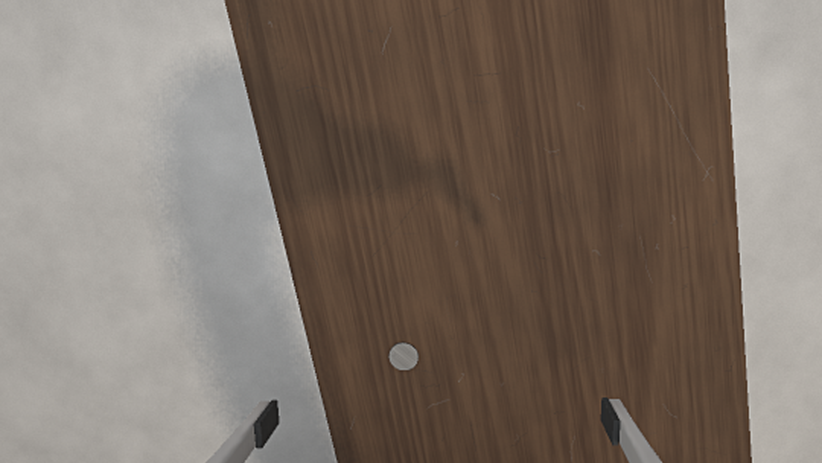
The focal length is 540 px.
How should the TCP move, along its own three axes, to reach the surface at (274, 171), in m?
Left: 0.111 m, up: 0.069 m, forward: 0.174 m.
Distance, please: fingertips to the coin at (404, 355). Answer in m.
0.181 m.
what's the forward distance to the surface at (168, 383) from the fingertips along the tool axis
Answer in m.
0.178 m.
Sideways distance, fingertips to the surface at (168, 383), in m?
Left: 0.197 m.
